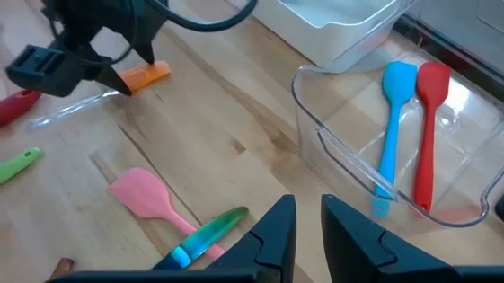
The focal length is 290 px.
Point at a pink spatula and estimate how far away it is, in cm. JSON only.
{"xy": [138, 189], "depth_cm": 29.6}
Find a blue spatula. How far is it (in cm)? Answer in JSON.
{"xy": [400, 75], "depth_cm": 36.0}
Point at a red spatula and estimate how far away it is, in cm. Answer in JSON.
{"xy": [434, 75], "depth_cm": 36.2}
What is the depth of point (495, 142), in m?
0.33
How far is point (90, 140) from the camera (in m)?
0.32
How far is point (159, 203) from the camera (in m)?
0.29
